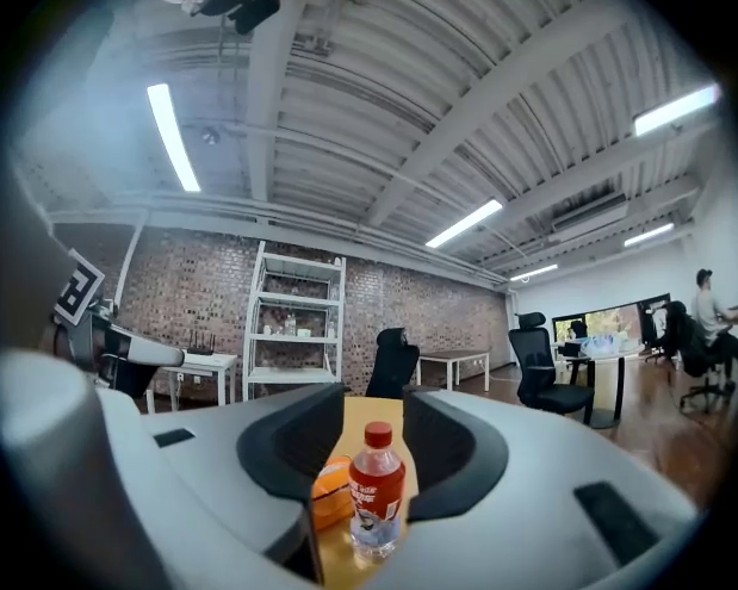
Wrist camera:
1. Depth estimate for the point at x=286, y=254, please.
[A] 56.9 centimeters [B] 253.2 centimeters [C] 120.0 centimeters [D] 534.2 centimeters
B
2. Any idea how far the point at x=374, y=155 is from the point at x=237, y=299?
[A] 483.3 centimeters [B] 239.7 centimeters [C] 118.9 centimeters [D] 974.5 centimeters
B
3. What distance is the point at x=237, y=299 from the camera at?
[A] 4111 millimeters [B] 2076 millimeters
B
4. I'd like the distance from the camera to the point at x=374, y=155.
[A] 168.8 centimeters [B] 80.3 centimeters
A
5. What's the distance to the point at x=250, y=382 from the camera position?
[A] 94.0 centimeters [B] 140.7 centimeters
B
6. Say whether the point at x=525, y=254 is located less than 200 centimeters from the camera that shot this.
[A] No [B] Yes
A
